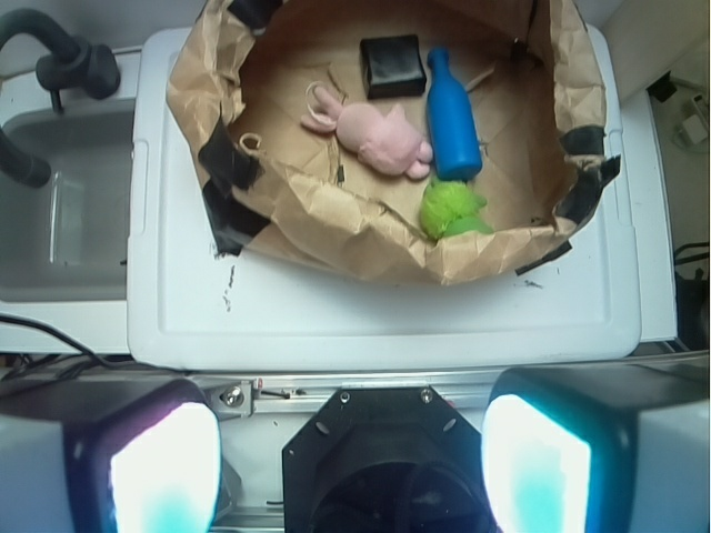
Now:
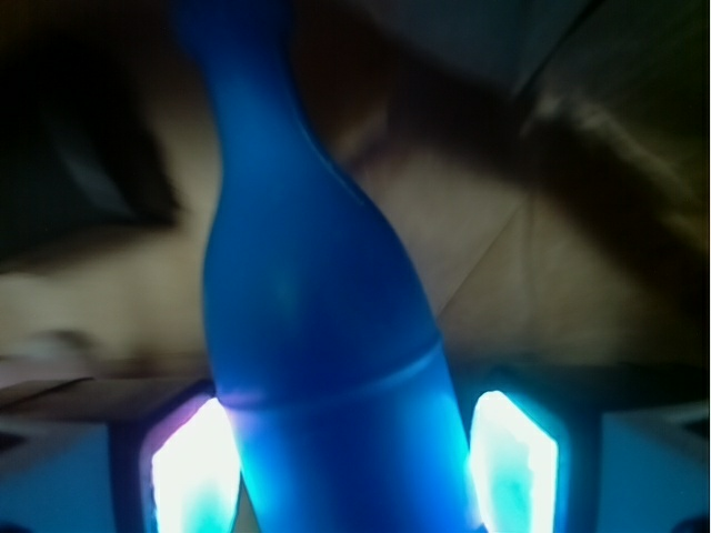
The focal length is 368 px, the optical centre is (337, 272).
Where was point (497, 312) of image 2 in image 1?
[528, 144]
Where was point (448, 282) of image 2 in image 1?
[512, 129]
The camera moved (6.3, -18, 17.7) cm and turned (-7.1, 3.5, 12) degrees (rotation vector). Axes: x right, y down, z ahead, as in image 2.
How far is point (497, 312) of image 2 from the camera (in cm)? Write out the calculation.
In image 1: (528, 144)
Lens distortion: small
Corrected for the turn = (528, 144) rotated by (7.1, -3.5, -12) degrees = (475, 58)
Parallax in y = 58 − 312 = -254 px
Pixels from centre = 58 − 272 = -214 px
Depth = (focal length × move down − pixels from centre × move ahead) ÷ parallax = (368 × (-18) − (-214) × 17.7) ÷ (-254) = (-6624 − (-3787.8)) ÷ (-254) = -2836.2 ÷ (-254) = 11.2 cm
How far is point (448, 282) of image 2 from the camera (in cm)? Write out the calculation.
In image 1: (512, 129)
Lens distortion: small
Corrected for the turn = (512, 129) rotated by (7.1, -3.5, -12) degrees = (456, 45)
Parallax in y = 45 − 282 = -237 px
Pixels from centre = 45 − 272 = -227 px
Depth = (focal length × move down − pixels from centre × move ahead) ÷ parallax = (368 × (-18) − (-227) × 17.7) ÷ (-237) = (-6624 − (-4017.9)) ÷ (-237) = -2606.1 ÷ (-237) = 11.0 cm
